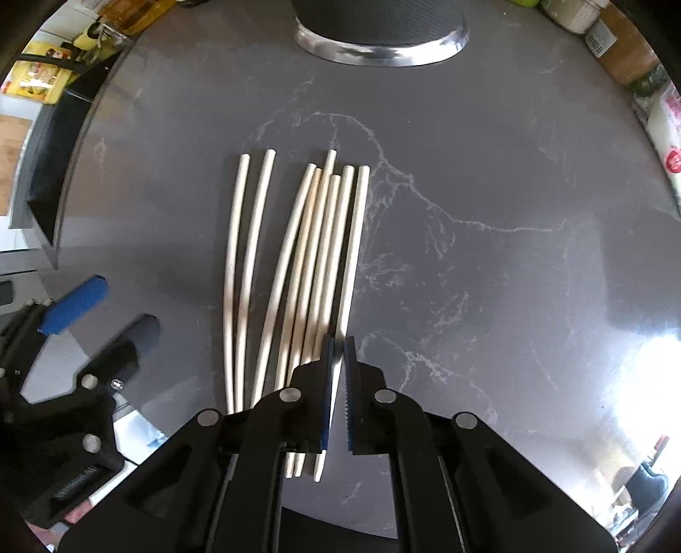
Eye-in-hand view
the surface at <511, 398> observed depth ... 11 cm
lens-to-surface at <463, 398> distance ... 12 cm
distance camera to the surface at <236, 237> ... 13 cm
